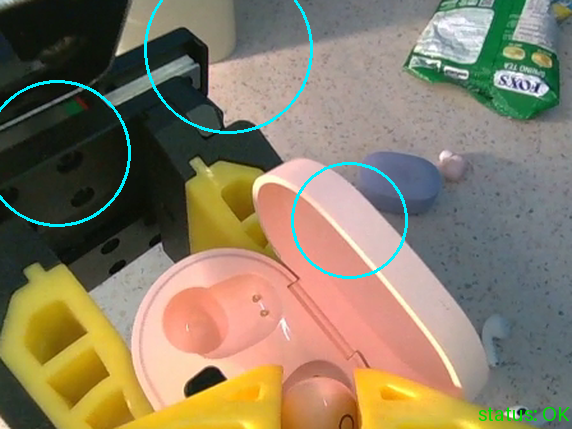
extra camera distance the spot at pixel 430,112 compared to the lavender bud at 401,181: 6.8 centimetres
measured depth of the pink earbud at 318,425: 8.4 centimetres
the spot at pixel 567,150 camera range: 39.4 centimetres
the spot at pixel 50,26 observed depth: 7.3 centimetres
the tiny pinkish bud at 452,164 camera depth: 37.6 centimetres
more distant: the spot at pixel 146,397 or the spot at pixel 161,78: The spot at pixel 161,78
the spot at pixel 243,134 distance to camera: 13.1 centimetres
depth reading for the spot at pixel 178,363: 10.6 centimetres
